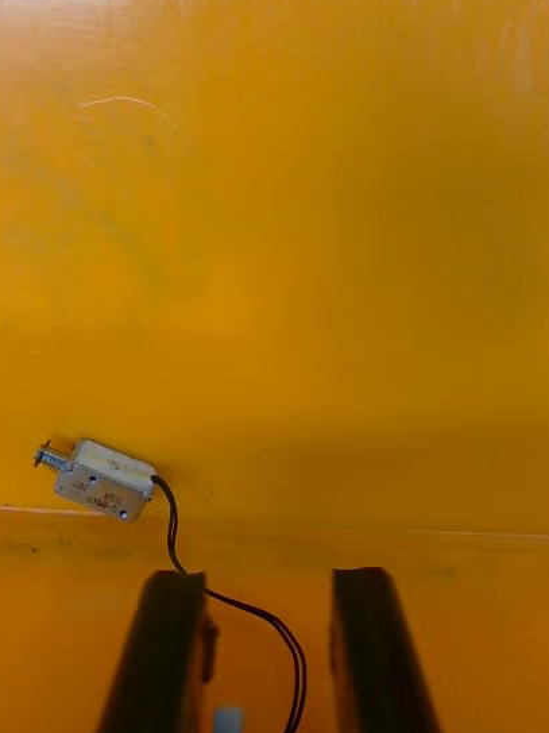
Given 210 mm, is the spot at (277, 277) nearer the camera than that?

Yes

What's the depth of the spot at (403, 76) in this frame?

97 mm

How far is the spot at (130, 4) away from the spot at (93, 532)?

120 mm

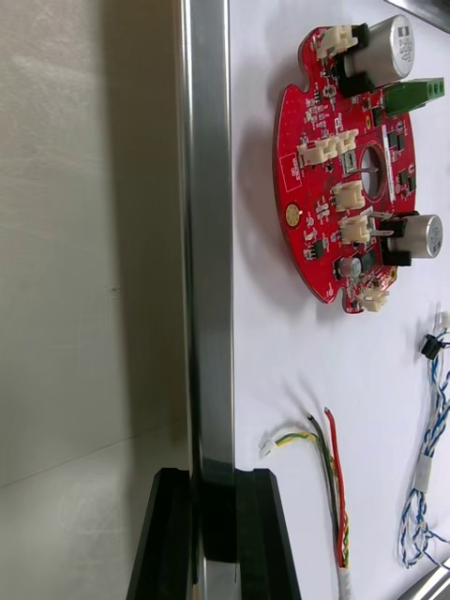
Given 79 mm, is the spot at (146, 230) nearer the camera than that?

No

What's the depth of the spot at (150, 264) in this frame?

103 mm

How far is the spot at (286, 134) away from the spot at (131, 59)?

57 mm

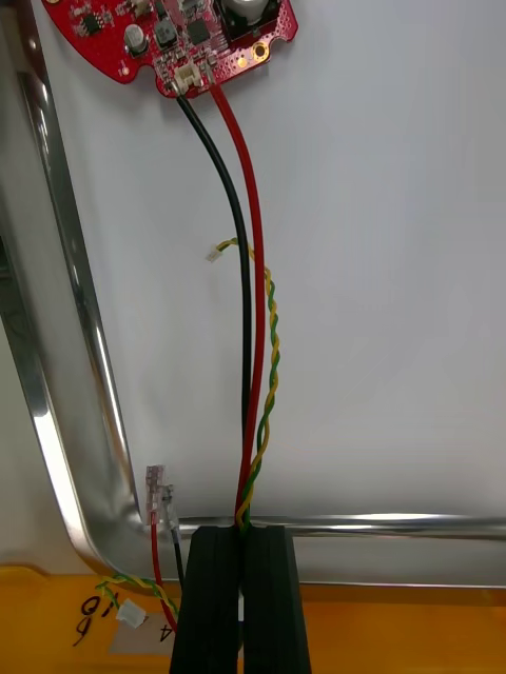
Given 69 mm, is the spot at (18, 207) nearer the camera than that?

No

What's the depth of the spot at (214, 473) in this frame?

205 mm

How far is the spot at (217, 486) away from the spot at (153, 167)?

149 mm

